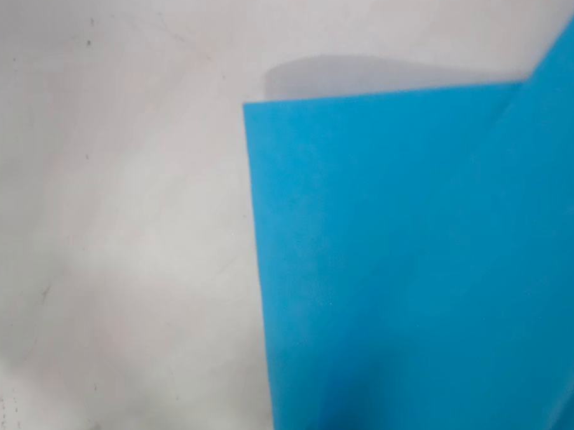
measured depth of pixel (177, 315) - 11.6 centimetres.
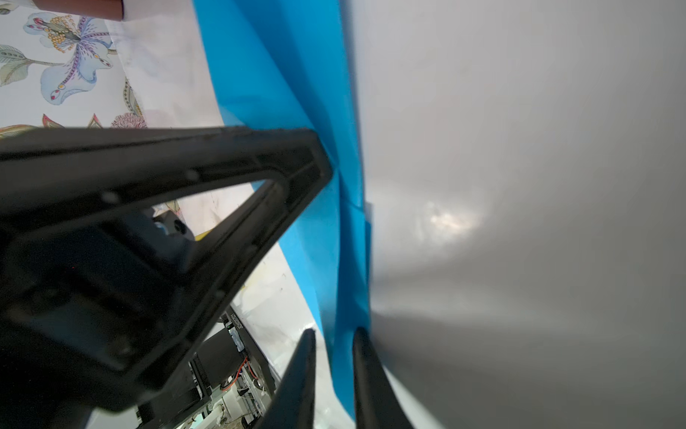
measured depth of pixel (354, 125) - 5.9 centimetres.
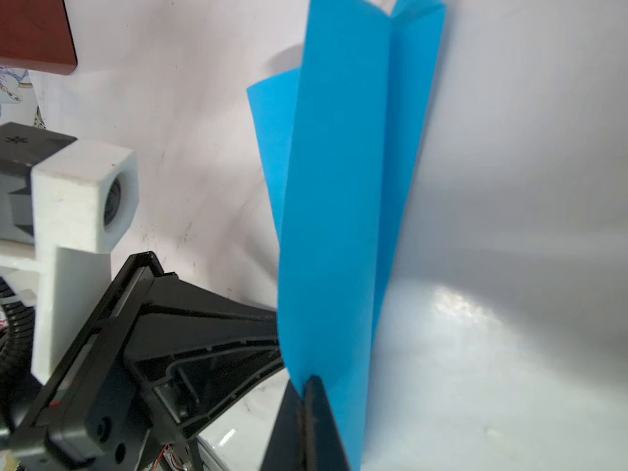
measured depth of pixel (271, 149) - 13.6 centimetres.
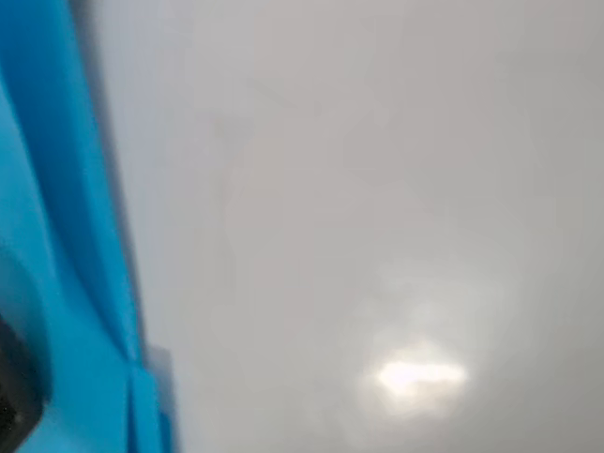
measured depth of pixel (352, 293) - 4.8 centimetres.
